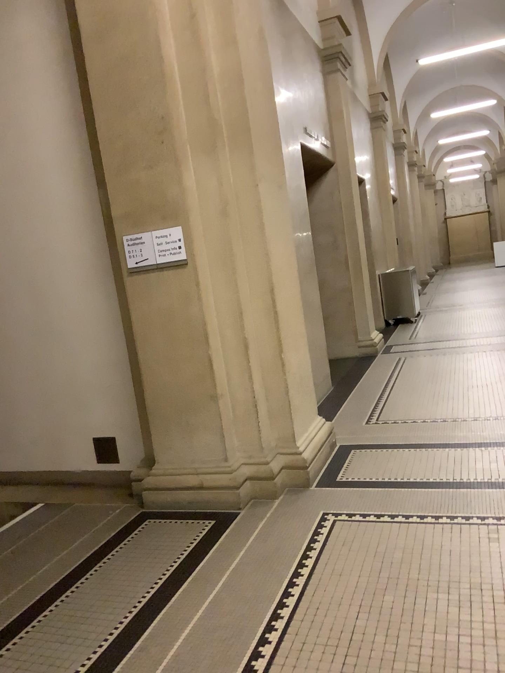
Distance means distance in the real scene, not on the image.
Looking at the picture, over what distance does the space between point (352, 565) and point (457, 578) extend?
1.57 ft

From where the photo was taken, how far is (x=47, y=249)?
4191mm

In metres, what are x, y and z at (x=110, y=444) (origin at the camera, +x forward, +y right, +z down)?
(4.27, -1.09, 0.84)

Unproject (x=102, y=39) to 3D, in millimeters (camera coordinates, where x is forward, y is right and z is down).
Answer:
(3424, -921, -1802)

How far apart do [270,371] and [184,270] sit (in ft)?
2.98

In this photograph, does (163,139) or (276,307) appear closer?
(163,139)

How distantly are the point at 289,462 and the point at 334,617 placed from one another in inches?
56.7

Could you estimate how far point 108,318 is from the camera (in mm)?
4102

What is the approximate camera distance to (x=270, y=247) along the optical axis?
12.1 feet

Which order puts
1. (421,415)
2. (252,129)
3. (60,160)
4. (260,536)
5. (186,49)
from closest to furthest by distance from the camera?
(260,536) < (186,49) < (252,129) < (60,160) < (421,415)

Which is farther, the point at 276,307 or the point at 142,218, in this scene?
the point at 276,307

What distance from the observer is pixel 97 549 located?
326cm

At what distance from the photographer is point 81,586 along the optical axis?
2.88 m

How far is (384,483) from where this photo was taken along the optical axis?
3.57 metres

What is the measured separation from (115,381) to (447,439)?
2503 mm

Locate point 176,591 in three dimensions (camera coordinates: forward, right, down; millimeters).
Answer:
(2691, -371, 1233)

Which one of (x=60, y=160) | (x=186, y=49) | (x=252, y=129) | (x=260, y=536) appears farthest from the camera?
(x=60, y=160)

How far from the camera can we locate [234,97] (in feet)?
11.9

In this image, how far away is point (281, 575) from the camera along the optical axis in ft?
8.80

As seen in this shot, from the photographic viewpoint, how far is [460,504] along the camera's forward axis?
315 cm

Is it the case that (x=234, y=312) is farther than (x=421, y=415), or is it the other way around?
(x=421, y=415)

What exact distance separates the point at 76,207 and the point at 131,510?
7.10 feet

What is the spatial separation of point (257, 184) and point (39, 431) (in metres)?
2.62
